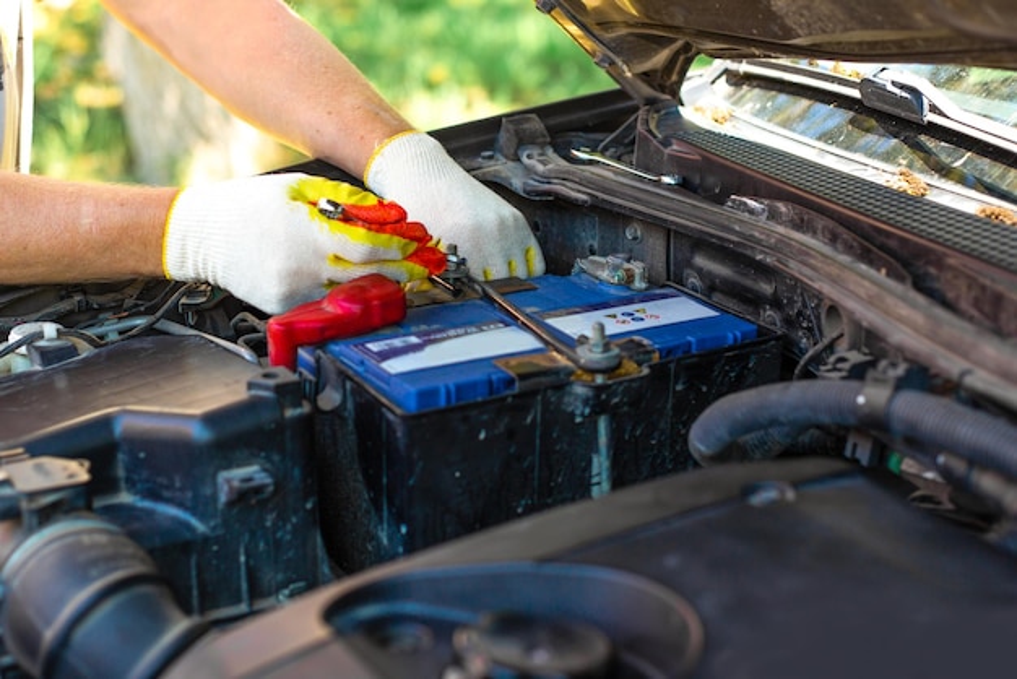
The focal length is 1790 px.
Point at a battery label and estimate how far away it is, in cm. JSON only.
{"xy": [447, 346], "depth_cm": 99.2}
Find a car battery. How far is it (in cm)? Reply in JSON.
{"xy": [514, 410], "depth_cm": 95.2}
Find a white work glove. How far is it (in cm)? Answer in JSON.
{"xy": [289, 237], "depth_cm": 112.7}
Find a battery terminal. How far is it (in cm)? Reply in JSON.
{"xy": [614, 270], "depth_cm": 112.3}
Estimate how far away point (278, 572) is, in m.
0.958
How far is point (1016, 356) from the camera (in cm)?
85.6
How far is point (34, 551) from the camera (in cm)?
84.7
